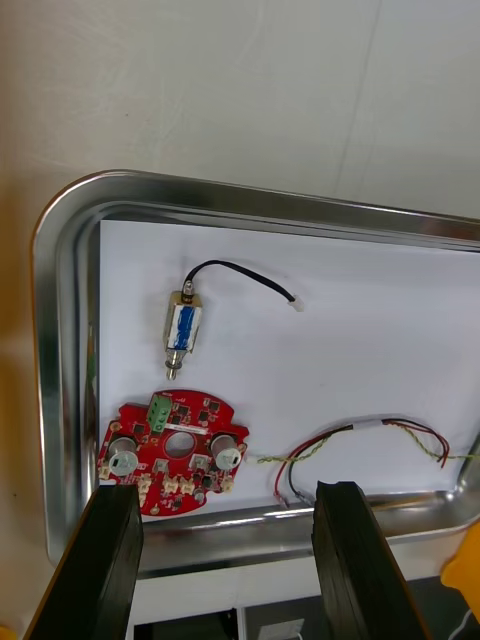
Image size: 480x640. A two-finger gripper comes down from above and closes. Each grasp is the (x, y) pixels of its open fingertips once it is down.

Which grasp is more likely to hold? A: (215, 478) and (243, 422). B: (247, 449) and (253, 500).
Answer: A

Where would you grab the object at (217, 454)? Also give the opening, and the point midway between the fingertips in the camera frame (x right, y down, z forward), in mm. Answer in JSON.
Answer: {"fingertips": [[196, 459], [255, 443]], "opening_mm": 38, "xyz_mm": [-3, 88, 244]}

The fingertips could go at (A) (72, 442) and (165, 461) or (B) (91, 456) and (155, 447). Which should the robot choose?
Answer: B

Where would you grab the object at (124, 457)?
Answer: [[88, 453], [156, 450]]

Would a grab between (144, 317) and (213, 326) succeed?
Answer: Yes

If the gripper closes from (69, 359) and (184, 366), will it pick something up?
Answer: No

